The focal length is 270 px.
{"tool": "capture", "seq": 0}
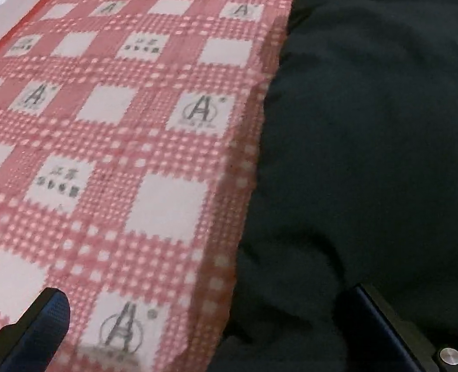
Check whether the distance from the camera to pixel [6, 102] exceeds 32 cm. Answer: no
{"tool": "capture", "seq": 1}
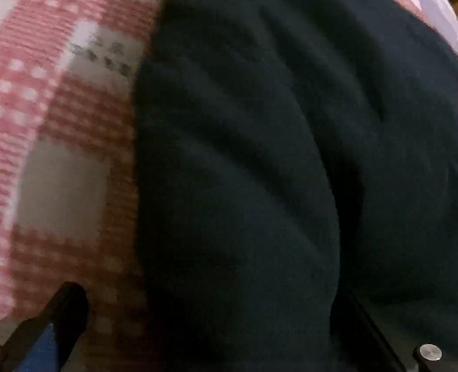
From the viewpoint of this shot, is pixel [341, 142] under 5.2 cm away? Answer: no
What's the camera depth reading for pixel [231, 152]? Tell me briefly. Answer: About 7.7 cm.
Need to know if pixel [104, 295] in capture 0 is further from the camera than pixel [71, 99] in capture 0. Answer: no
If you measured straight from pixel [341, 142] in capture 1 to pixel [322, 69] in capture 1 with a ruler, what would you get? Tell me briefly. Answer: Estimated: 2.8 cm.
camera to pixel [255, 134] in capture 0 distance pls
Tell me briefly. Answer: Depth: 17.6 cm.
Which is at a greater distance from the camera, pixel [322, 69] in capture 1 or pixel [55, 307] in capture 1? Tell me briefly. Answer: Pixel [322, 69] in capture 1.
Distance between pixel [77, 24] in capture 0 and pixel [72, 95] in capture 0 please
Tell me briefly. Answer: My estimate is 12.3 cm.
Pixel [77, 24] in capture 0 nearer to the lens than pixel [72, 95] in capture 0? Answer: no
